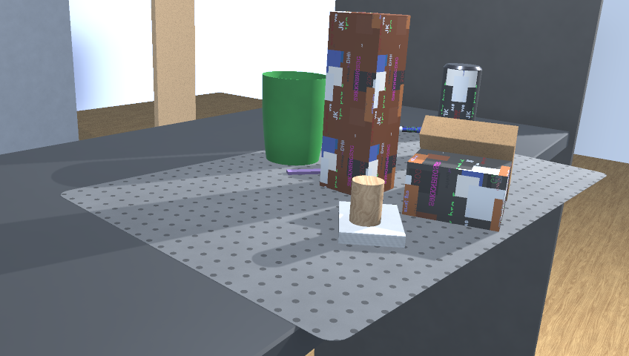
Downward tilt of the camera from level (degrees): 17°
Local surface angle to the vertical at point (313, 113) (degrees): 3°
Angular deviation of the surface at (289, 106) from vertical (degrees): 2°
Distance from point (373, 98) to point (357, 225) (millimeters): 149 mm
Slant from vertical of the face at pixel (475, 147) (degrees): 34°
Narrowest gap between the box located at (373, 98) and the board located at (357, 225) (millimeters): 42 mm
